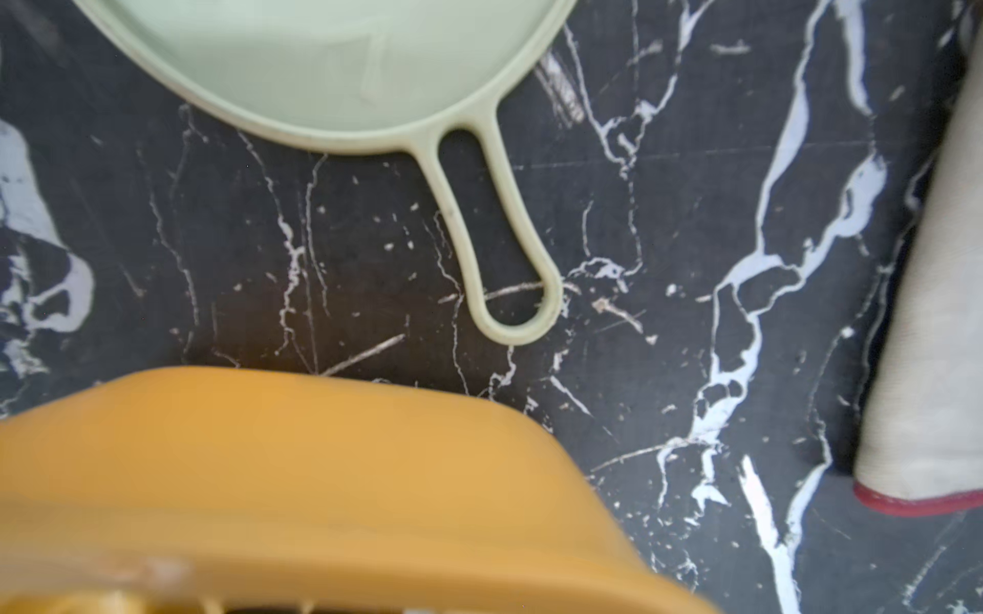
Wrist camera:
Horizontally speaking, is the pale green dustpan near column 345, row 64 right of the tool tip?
No.
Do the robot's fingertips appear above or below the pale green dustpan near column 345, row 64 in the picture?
Below.
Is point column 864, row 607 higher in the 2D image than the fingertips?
No.
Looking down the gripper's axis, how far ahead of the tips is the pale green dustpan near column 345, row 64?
About 1.0 in.
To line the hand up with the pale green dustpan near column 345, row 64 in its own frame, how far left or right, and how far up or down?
Left by 1.1 in / up by 3.9 in.
